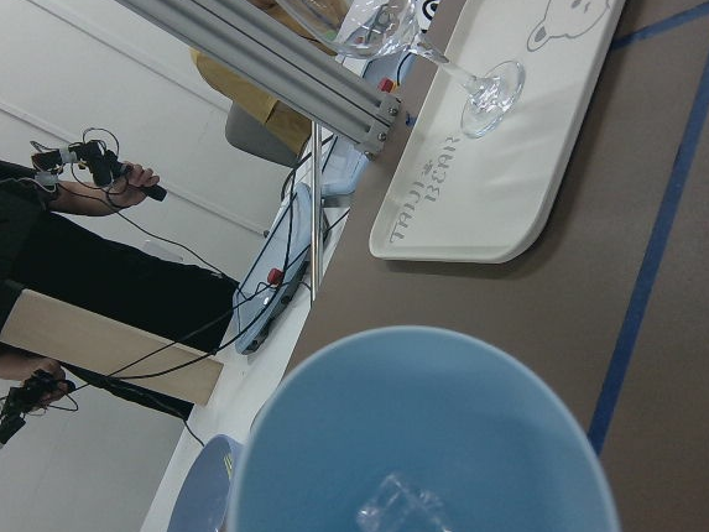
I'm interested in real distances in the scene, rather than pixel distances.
Say how far pixel x=454, y=131 is from pixel x=678, y=380. -> 0.317 meters
What distance separates pixel x=678, y=380 from the camera? -> 0.243 meters
distance camera pixel x=532, y=390 -> 0.148 meters
Distance from camera to pixel x=454, y=131 minus distance to pixel x=691, y=434: what is it? -> 0.279 meters
How far is pixel x=572, y=227 from where the picture was taken? -> 0.336 meters
How far away does pixel x=90, y=52 sit from the point where this was shot? -> 2.178 meters
